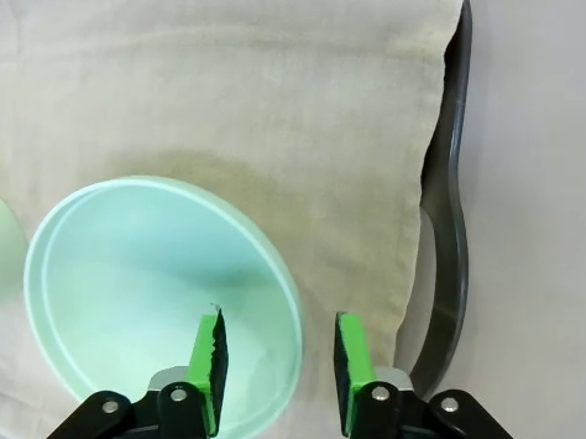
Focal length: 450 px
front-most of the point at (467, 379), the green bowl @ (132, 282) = the green bowl @ (132, 282)
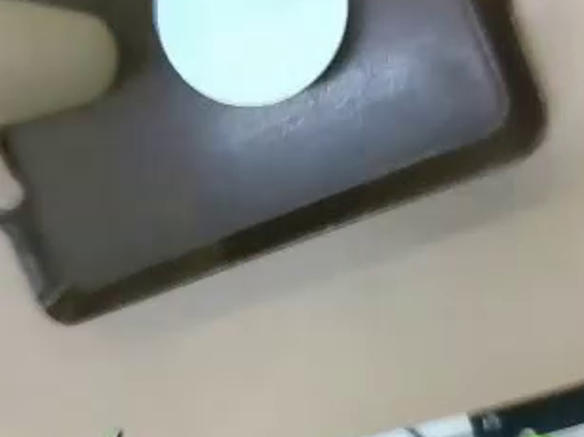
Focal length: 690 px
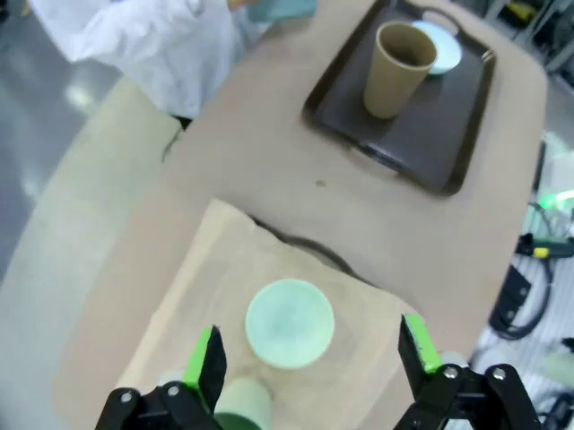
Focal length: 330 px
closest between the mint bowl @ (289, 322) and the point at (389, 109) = the mint bowl @ (289, 322)
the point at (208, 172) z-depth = 503 millimetres
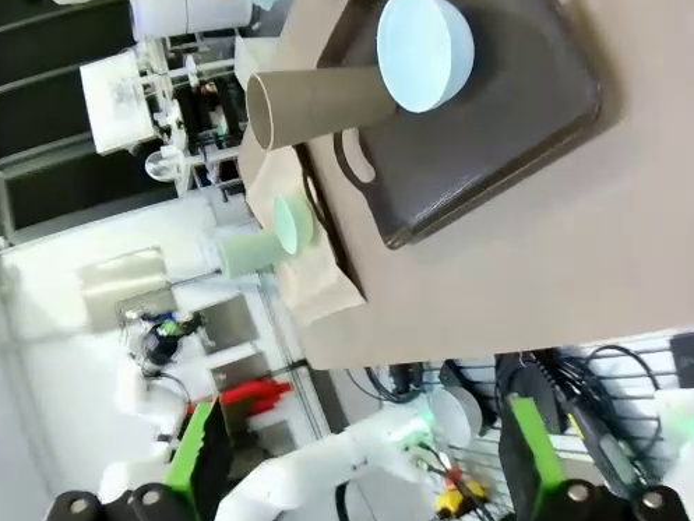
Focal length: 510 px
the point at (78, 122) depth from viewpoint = 4211 millimetres
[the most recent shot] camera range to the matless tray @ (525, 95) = 400 millimetres
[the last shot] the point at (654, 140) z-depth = 307 millimetres
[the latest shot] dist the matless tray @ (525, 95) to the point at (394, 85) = 132 millimetres
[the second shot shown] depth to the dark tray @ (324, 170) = 452 millimetres
